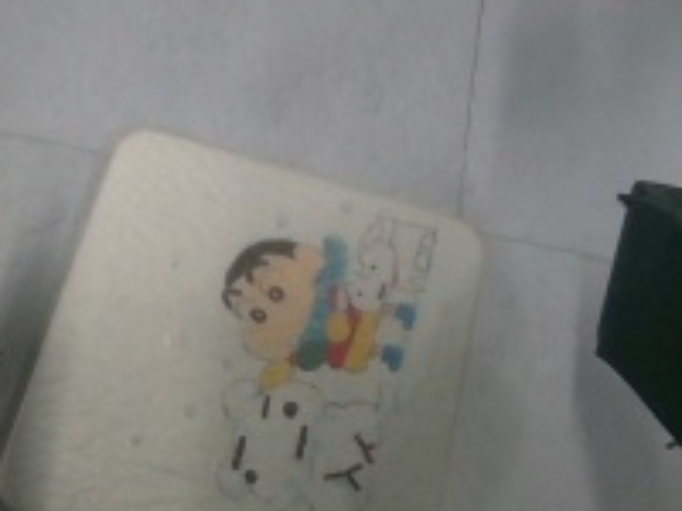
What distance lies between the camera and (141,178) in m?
0.107

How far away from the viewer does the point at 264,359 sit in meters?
0.102

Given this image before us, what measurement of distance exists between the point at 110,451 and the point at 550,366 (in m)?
0.067

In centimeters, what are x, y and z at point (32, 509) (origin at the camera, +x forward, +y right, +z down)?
(8.9, -4.0, 3.3)

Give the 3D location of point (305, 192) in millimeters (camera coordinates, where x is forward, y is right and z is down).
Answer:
(112, -6, -9)

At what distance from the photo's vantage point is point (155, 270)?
0.337 ft

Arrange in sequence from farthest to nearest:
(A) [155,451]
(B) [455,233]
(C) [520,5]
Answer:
1. (C) [520,5]
2. (B) [455,233]
3. (A) [155,451]

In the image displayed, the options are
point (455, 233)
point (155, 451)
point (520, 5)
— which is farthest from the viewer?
point (520, 5)

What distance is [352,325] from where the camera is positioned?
106mm

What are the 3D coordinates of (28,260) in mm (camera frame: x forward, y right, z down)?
(105, -46, 1)

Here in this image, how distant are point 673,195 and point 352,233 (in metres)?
0.042

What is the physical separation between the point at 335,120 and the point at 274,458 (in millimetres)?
56

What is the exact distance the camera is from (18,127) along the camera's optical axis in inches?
4.36

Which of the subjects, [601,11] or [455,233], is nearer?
[455,233]

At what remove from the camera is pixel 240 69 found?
0.122 meters

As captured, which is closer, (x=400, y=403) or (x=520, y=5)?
(x=400, y=403)

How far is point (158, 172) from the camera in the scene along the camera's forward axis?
0.108m

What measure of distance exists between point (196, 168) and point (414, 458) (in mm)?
52

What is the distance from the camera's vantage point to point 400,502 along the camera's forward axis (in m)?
0.100

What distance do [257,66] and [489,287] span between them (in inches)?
2.05

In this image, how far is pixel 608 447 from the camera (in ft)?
0.377

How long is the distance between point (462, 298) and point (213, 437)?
0.138 ft

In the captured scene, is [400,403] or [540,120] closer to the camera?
[400,403]
